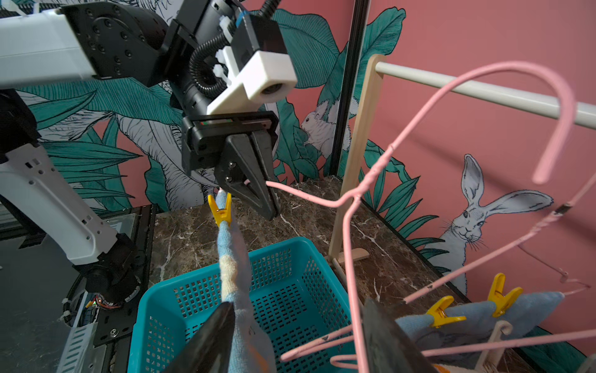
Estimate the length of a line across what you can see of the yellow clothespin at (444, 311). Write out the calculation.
Real size: about 3.1 cm
Edge pixels: (440, 299), (449, 323)
Size in the image = sqrt((449 - 440)^2 + (323 - 299)^2) = 26 px
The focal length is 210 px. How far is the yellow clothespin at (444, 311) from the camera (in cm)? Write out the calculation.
Distance from the camera = focal length * real size / size in the image = 210 * 3.1 / 26 = 25.0 cm
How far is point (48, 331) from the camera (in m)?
0.41
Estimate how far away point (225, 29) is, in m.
0.17
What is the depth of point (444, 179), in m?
0.54
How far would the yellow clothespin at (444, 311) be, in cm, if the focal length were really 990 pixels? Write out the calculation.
Distance from the camera = focal length * real size / size in the image = 990 * 3.1 / 26 = 118.0 cm
